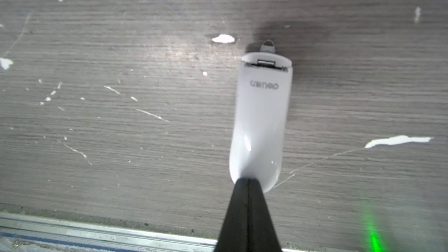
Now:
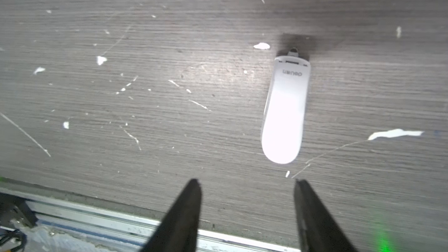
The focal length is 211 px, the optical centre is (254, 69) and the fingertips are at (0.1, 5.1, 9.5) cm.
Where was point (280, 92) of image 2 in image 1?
[249, 109]
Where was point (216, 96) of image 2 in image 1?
[171, 104]
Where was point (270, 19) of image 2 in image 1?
out of view
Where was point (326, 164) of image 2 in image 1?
[313, 174]
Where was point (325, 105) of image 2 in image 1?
[312, 112]
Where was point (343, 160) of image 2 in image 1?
[334, 169]
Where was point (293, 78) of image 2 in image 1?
[265, 92]
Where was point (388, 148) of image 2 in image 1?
[388, 156]
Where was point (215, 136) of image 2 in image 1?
[178, 148]
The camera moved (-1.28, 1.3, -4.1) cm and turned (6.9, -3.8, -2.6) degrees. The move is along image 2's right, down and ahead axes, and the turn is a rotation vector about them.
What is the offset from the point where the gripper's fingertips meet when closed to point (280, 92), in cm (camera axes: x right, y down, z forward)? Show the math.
Match in image 1: (249, 109)
Lens distortion: small
Without the rotation = (249, 109) rotated by (-6.9, 3.8, 2.6) degrees = (261, 136)
Shift in y = 136 − 92 = 44 px
Pixels from centre = 136 − 69 = 67 px
Depth = (focal length × move down − pixels from centre × move ahead) ÷ shift = (211 × 1.3 − 67 × (-4.1)) ÷ 44 = (274.3 − (-274.7)) ÷ 44 = 549 ÷ 44 = 12.5 cm
Right of the camera = (x − centre x) × depth ÷ focal length = (280 − 254) × 12.5 ÷ 211 = 1.5 cm
Down from the camera = (y − centre y) × depth ÷ focal length = (92 − 69) × 12.5 ÷ 211 = 1.4 cm
Offset = (right, down, depth) − fingertips = (1.5, 1.4, 12.5) − (0.1, 5.1, 9.5) = (1.4, -3.7, 3.0) cm
Between the fingers? no
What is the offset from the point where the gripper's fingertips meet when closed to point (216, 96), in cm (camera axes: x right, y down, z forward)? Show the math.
Match in image 1: (171, 104)
Lens distortion: small
Without the rotation = (171, 104) rotated by (-6.9, 3.8, 2.6) degrees = (183, 126)
Shift in x = 183 − 216 = -33 px
Pixels from centre = 183 − 254 = -71 px
Depth = (focal length × move right − pixels from centre × move ahead) ÷ shift = (211 × (-1.28) − (-71) × (-4.1)) ÷ (-33) = (-270.08 − 291.1) ÷ (-33) = -561.18 ÷ (-33) = 17.0 cm
Right of the camera ≈ -3.0 cm
Down from the camera ≈ 2.0 cm
Offset = (right, down, depth) − fingertips = (-3.0, 2.0, 17.0) − (0.1, 5.1, 9.5) = (-3.1, -3.1, 7.5) cm
Between the fingers? no
